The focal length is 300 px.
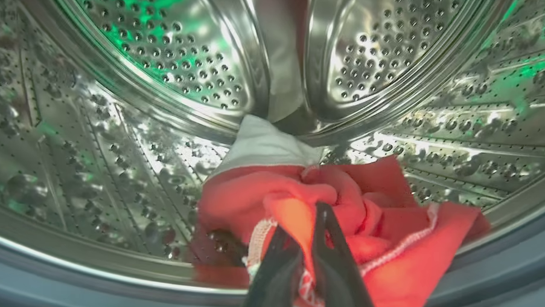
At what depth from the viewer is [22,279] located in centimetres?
14.8

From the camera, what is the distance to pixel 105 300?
6.12 inches

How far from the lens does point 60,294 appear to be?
0.496 feet

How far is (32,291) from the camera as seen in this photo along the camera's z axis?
0.15 meters

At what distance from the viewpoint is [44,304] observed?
14.6cm

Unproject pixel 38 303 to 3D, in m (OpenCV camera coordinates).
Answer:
(-0.114, 0.073, 0.145)

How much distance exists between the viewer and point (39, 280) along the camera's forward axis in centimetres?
15.1

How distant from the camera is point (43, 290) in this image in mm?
149

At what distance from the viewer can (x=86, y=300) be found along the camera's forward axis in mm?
154

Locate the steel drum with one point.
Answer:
[133,73]
